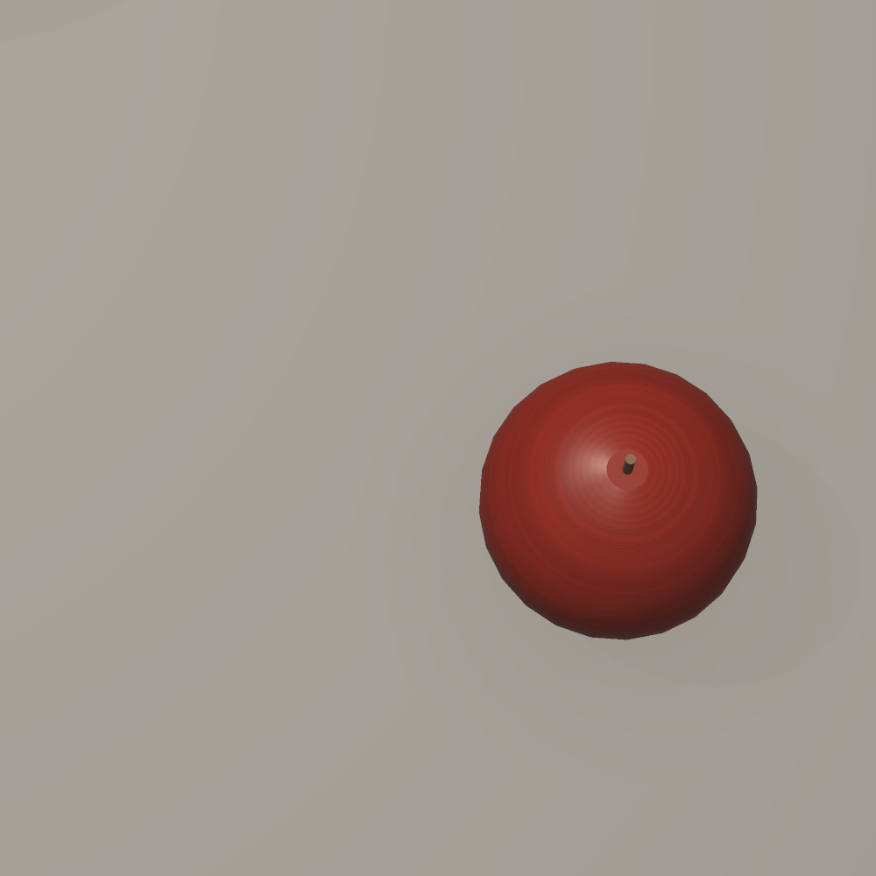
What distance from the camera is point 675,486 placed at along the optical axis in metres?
0.634

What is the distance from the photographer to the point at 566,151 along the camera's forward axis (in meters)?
0.722

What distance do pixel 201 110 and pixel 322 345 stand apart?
0.245ft

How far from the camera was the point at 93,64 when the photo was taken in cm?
72.7

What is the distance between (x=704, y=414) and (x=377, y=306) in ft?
0.352

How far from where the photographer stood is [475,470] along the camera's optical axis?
699 mm

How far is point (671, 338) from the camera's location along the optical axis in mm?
709

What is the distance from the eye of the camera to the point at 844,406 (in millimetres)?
704

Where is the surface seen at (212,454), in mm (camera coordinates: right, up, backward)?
(-59, -4, -699)

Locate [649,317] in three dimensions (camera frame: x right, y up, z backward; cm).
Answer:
(5.7, 3.2, -71.0)

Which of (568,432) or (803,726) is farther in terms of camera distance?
(803,726)

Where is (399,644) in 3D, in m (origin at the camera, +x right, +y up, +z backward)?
(-0.010, -0.053, -0.687)

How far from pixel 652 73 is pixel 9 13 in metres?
0.178

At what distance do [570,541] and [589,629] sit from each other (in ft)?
0.093

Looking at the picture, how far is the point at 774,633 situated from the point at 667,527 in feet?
0.233

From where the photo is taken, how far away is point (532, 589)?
2.126ft

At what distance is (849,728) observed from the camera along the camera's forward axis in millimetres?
683

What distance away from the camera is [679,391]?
649 mm

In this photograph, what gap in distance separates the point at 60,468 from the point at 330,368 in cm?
7.6
